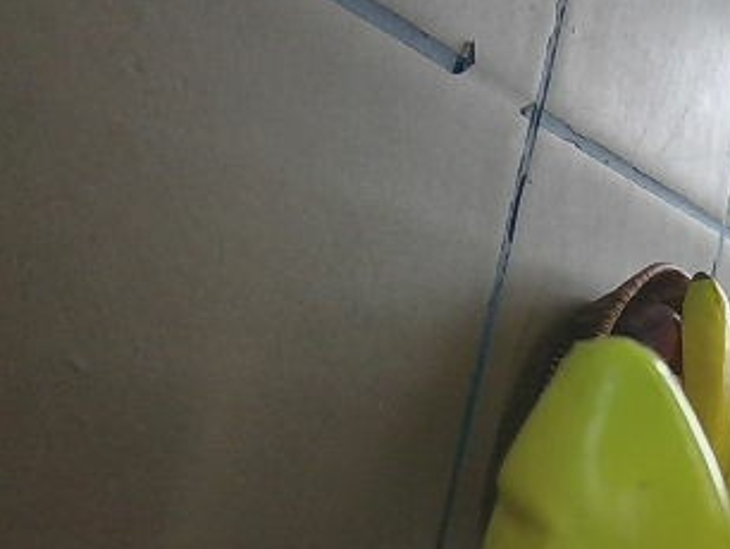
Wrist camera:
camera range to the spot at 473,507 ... 657 mm.
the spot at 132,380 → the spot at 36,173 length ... 90 mm.
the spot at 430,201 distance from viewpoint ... 556 mm.
